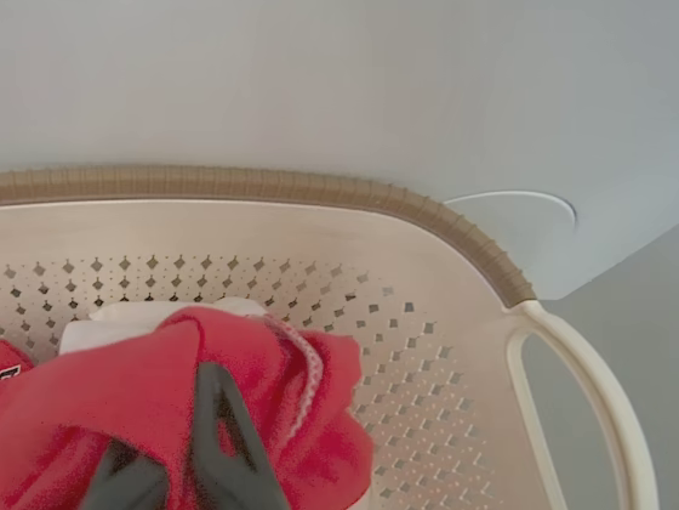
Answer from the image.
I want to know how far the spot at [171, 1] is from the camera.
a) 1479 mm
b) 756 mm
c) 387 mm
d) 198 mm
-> d)
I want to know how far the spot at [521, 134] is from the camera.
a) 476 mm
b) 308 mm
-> b)
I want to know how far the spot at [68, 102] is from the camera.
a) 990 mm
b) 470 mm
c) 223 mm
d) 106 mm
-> c)
